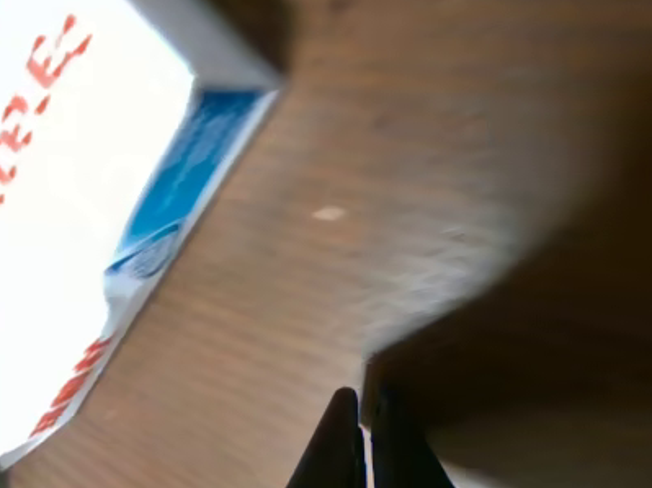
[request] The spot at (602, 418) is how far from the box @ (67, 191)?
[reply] Roughly 9.5 cm.
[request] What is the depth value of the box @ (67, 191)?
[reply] Maybe 9.5 cm.
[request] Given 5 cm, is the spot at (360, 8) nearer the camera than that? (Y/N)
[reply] N
